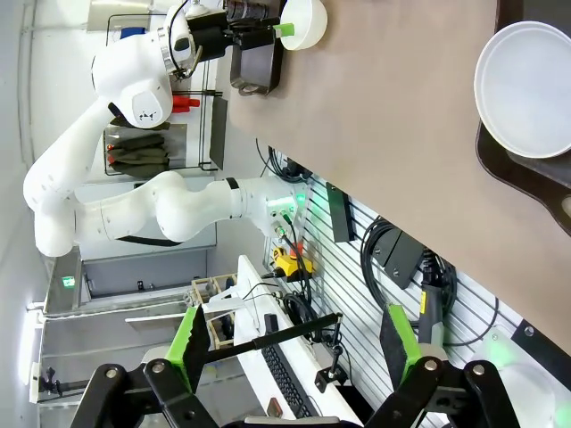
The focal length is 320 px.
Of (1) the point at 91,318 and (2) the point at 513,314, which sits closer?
(2) the point at 513,314

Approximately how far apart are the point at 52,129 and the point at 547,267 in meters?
4.56

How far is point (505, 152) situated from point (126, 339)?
172.12 inches

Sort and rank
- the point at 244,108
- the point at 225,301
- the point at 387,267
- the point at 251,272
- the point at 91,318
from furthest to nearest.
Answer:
1. the point at 91,318
2. the point at 251,272
3. the point at 225,301
4. the point at 244,108
5. the point at 387,267

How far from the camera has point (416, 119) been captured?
0.36 metres

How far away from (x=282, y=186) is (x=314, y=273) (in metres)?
0.26

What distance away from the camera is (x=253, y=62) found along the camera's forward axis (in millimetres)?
737

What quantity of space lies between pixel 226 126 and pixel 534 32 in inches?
164.21

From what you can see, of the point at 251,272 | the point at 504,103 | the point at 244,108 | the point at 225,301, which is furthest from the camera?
the point at 251,272

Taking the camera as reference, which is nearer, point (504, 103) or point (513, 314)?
point (504, 103)

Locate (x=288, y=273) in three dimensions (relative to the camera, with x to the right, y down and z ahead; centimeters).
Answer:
(-0.4, 14.1, 86.8)

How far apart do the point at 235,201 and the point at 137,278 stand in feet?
15.62

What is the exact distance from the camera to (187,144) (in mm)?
4331

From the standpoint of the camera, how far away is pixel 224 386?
9.818ft

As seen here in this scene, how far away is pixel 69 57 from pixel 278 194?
383.0 centimetres

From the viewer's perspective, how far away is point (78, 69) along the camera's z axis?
9.993ft

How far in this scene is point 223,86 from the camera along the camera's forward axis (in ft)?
13.24

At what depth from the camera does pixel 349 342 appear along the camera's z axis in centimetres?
79.0

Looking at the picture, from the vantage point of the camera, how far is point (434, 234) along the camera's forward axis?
0.36m

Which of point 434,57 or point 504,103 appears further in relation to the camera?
point 434,57

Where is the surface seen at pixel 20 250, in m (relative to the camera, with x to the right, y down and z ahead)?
(-3.285, 0.352, 2.966)

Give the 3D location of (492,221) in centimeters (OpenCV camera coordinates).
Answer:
(20.7, 0.0, 28.6)

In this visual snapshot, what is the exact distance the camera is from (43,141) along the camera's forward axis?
319.4cm
